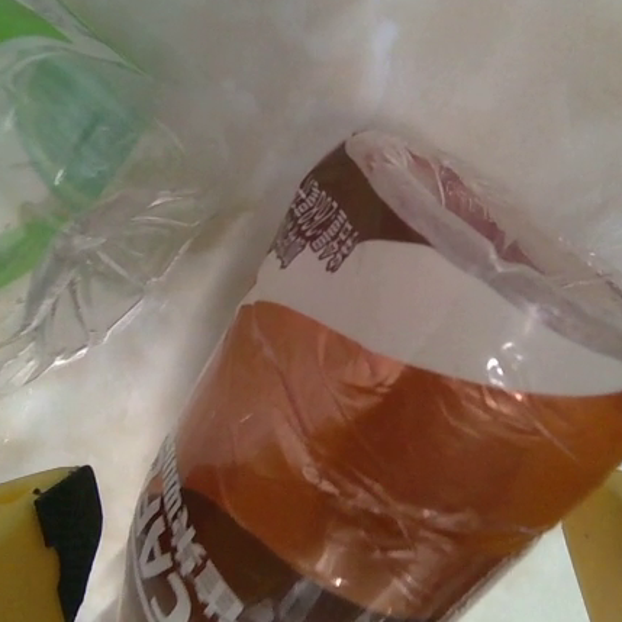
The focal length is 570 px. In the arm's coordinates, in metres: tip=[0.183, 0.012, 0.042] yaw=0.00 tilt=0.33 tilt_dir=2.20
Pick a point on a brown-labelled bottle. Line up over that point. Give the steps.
Brown-labelled bottle: pixel (400, 434)
Where the gripper would land: (331, 495)
Offset right in the image ≈ 0.013 m
Offset up in the image ≈ 0.025 m
Image right, in the arm's axes = (cos(yaw), sin(yaw)) = (cos(0.00), sin(0.00)) = (1.000, 0.000)
Image up, in the arm's axes = (-sin(yaw), cos(yaw)) = (0.000, 1.000)
Move = offset right · image right + offset up · image up = 0.013 · (1.000, 0.000) + 0.025 · (0.000, 1.000) = (0.013, 0.025) m
Target = tip + move = (0.183, 0.012) + (0.013, 0.025) = (0.196, 0.037) m
Length of the move = √(0.013² + 0.025²) = 0.028 m
Already lined up (within 0.02 m)? 0.028 ≥ 0.02, so no
